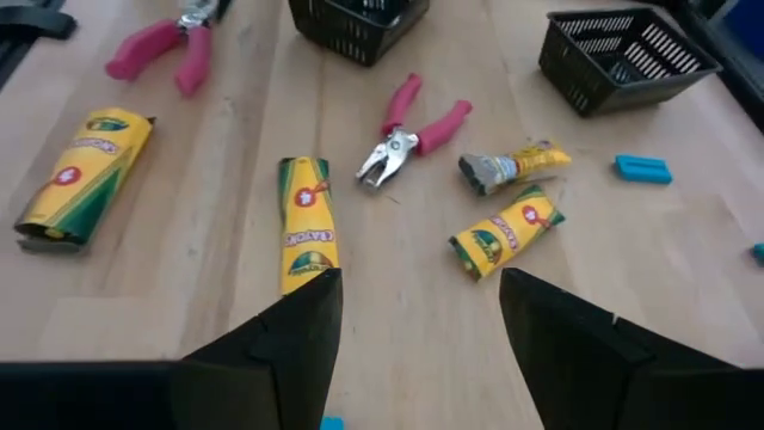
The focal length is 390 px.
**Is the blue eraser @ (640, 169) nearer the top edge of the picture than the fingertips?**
Yes

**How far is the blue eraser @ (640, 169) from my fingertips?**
About 33.3 cm

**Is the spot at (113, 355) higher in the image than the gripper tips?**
No

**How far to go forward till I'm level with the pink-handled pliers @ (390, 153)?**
About 20.1 cm

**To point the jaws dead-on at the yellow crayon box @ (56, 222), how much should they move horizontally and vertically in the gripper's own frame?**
Left: 19.6 cm, down: 2.3 cm

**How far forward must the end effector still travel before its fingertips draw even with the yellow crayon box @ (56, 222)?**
About 10.6 cm

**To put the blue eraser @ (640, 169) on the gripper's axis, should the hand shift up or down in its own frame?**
Down

